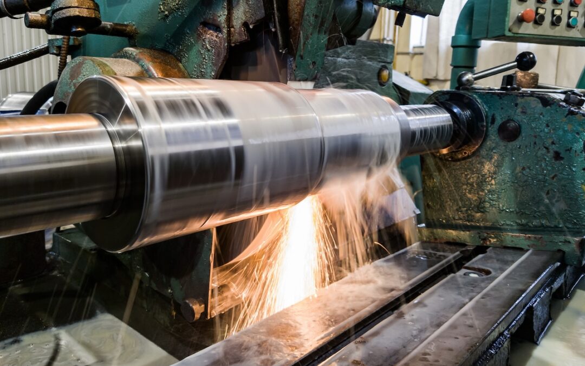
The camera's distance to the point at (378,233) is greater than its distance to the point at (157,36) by 0.4m.
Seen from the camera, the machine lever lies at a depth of 1.5m.
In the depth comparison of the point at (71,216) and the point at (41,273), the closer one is the point at (71,216).
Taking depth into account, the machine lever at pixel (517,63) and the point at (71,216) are 1.0m apart.
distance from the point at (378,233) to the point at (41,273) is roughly 0.7m
